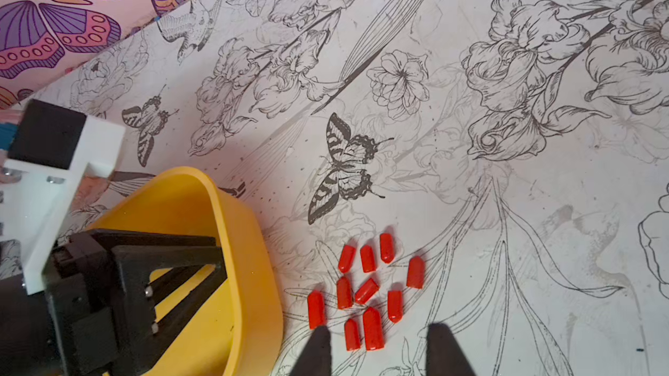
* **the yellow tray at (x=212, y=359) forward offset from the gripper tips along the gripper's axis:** 11.5 centimeters
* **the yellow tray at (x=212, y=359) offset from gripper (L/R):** 13.0 centimeters to the left
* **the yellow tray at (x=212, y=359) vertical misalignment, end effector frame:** 17.7 centimeters down
